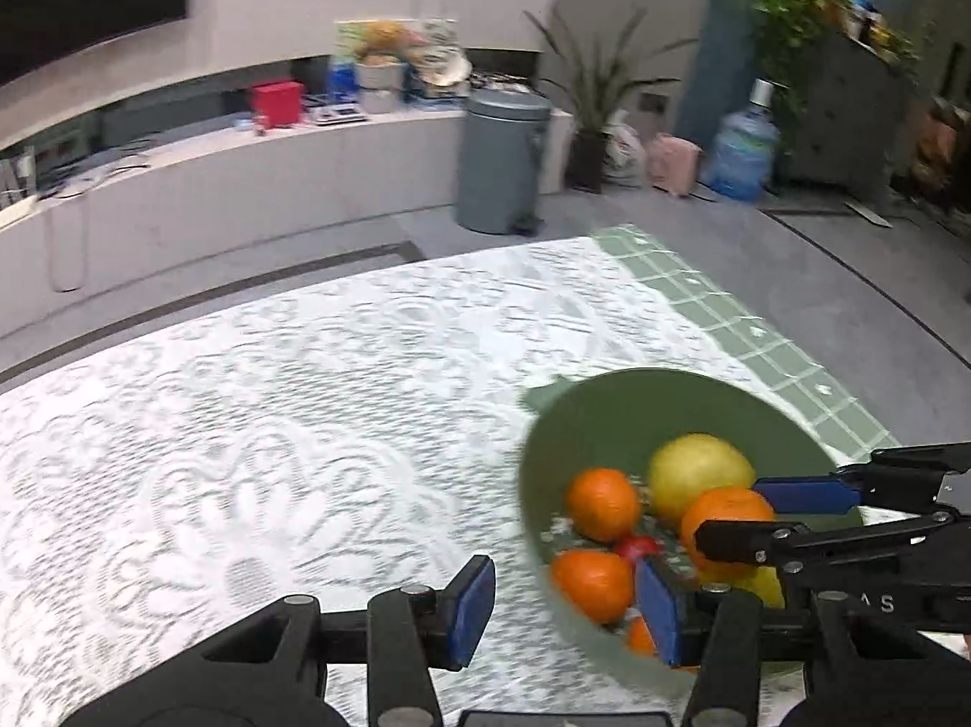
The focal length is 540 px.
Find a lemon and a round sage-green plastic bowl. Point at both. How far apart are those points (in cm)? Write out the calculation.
Lemon: pixel (695, 463), depth ≈ 30.6 cm
Round sage-green plastic bowl: pixel (615, 418), depth ≈ 32.3 cm
Offset in the image plane ≈ 5.3 cm
Depth offset = 32.3 - 30.6 = 1.7 cm
Total distance = √(offset in the image plane² + depth offset²) = √(5.3² + 1.7²) = 5.6 cm
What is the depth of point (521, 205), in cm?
144.6
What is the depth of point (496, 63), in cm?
151.3
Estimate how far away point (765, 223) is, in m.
2.032
